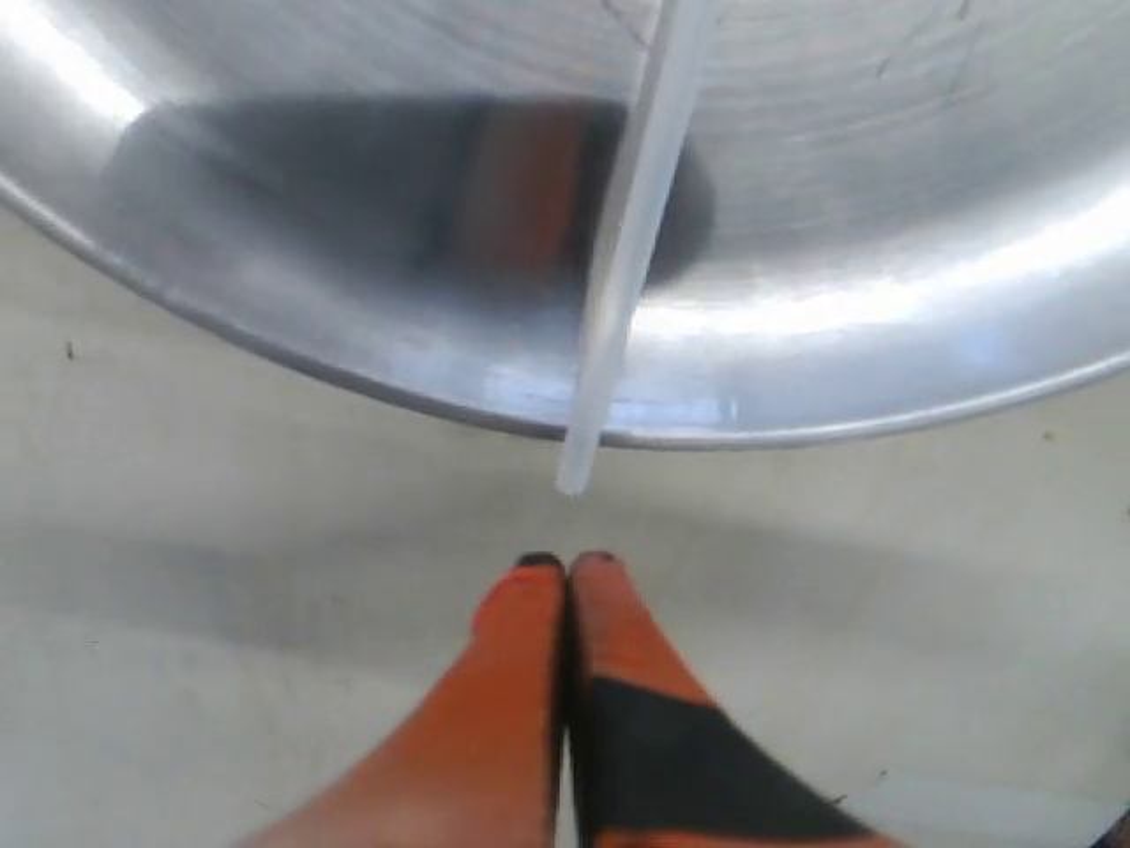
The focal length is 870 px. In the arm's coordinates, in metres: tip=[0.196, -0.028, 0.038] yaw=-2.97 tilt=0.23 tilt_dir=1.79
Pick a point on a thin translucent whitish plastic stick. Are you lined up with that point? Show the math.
Thin translucent whitish plastic stick: pixel (654, 140)
Going straight down, the gripper lands at: (570, 452)
Gap right in the picture ≈ 0.011 m
Gap up in the picture ≈ 0.055 m
Picture right, in the arm's axes = (cos(yaw), sin(yaw)) = (cos(-2.97), sin(-2.97)) = (-0.985, -0.171)
Picture up, in the arm's axes = (-sin(yaw), cos(yaw)) = (0.171, -0.985)
Move = gap right · picture right + gap up · picture up = 0.011 · (-0.985, -0.171) + 0.055 · (0.171, -0.985) = (-0.001, -0.056) m
New position = tip + move = (0.196, -0.028) + (-0.001, -0.056) = (0.195, -0.084) m
Distance to move = √((-0.001)² + (-0.056)²) = 0.056 m
Lined up (within 0.02 m)? 0.056 ≥ 0.02, so no
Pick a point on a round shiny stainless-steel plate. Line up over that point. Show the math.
Round shiny stainless-steel plate: pixel (355, 186)
Going straight down, the gripper lands at: (570, 452)
Gap right in the picture ≈ -0.030 m
Gap up in the picture ≈ 0.048 m
Picture right, in the arm's axes = (cos(yaw), sin(yaw)) = (cos(-2.97), sin(-2.97)) = (-0.985, -0.171)
Picture up, in the arm's axes = (-sin(yaw), cos(yaw)) = (0.171, -0.985)
Move = gap right · picture right + gap up · picture up = -0.030 · (-0.985, -0.171) + 0.048 · (0.171, -0.985) = (0.038, -0.042) m
New position = tip + move = (0.196, -0.028) + (0.038, -0.042) = (0.234, -0.070) m
Distance to move = √(0.038² + (-0.042)²) = 0.057 m
Lined up already (within 0.02 m)? 0.057 ≥ 0.02, so no
